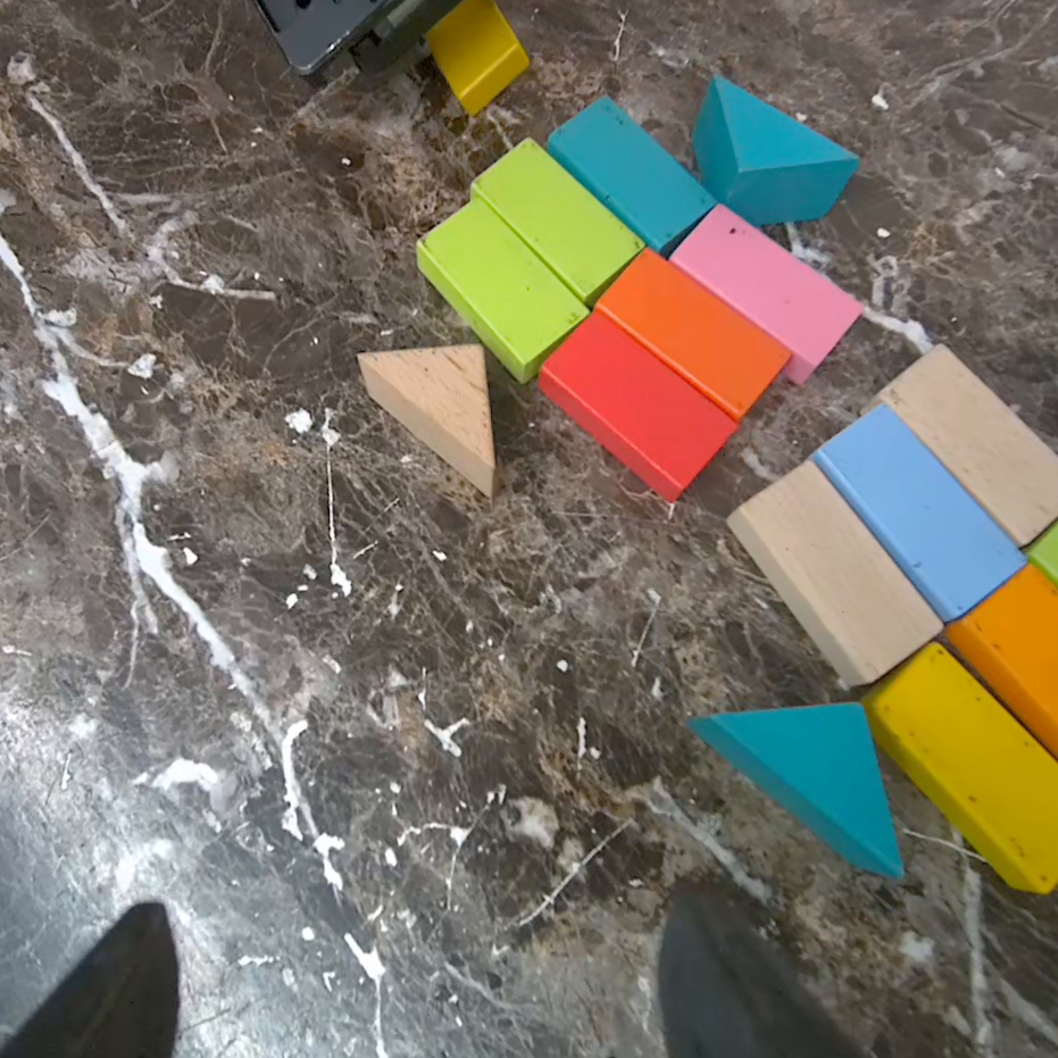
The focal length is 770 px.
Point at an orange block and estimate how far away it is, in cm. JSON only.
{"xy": [1036, 651], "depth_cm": 22.0}
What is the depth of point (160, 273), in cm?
29.3
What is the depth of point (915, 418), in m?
0.243
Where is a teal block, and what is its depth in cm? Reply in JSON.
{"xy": [772, 168], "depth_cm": 25.6}
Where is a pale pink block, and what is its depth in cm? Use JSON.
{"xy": [757, 276], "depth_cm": 26.1}
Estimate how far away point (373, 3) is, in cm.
22.2
